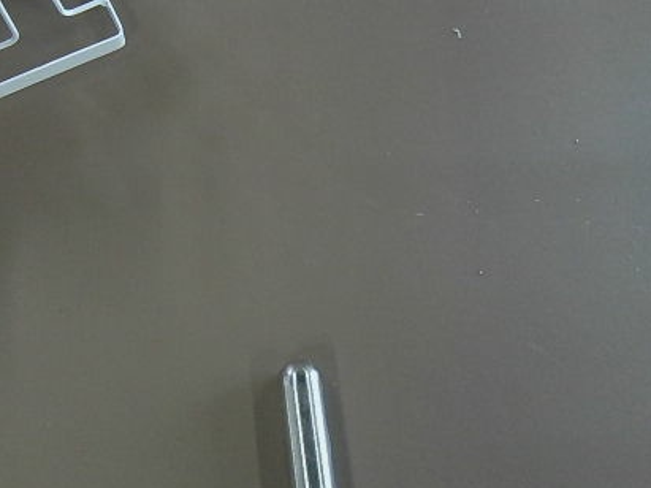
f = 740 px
> If I'm looking through this camera, how far away is pixel 98,434?
A) 0.69 metres B) 2.15 metres C) 0.39 metres D) 1.22 metres
C) 0.39 metres
> Find the real distance, not the image one, between pixel 426,377 and pixel 194,102.
A) 0.21 metres B) 0.36 metres
A) 0.21 metres
> For the log: distance between pixel 441,129 and pixel 156,46?
A) 0.18 metres B) 0.11 metres C) 0.07 metres
A) 0.18 metres
